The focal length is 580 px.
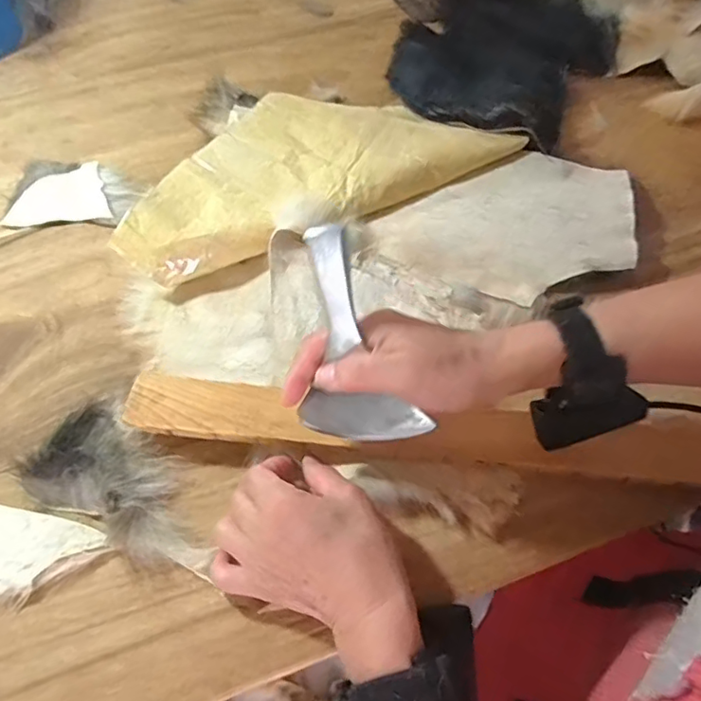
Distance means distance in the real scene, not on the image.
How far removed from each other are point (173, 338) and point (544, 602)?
18.55 inches

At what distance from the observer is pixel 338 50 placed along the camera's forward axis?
2.088ft

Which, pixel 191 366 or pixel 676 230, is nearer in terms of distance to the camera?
pixel 191 366

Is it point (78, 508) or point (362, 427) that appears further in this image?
point (78, 508)

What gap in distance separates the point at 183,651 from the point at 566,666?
409 millimetres

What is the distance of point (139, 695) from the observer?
373 millimetres

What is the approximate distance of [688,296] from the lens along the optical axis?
33.0 centimetres

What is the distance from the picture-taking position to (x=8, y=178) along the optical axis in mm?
559

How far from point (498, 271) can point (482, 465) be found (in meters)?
0.17

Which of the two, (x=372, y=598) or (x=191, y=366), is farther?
(x=191, y=366)

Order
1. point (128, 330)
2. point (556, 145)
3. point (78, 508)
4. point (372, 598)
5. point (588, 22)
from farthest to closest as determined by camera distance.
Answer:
point (588, 22)
point (556, 145)
point (128, 330)
point (78, 508)
point (372, 598)

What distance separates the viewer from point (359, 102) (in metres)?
0.60

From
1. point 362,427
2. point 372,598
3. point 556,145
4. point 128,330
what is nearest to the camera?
point 372,598

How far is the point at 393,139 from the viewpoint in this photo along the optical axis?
0.55 m

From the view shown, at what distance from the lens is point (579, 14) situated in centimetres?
63.0

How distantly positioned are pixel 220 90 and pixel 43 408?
351 mm

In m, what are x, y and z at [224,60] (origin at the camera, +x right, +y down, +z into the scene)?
(-0.134, -0.311, 0.620)

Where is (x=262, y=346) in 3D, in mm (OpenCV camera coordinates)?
(-71, -3, 468)

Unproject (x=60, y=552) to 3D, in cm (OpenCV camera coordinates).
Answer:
(-20.3, 14.2, 40.5)

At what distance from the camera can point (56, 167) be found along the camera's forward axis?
55.4 cm

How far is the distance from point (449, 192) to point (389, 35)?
0.768 feet

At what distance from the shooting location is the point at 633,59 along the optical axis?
1.989 feet

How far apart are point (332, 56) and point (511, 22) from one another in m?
0.20
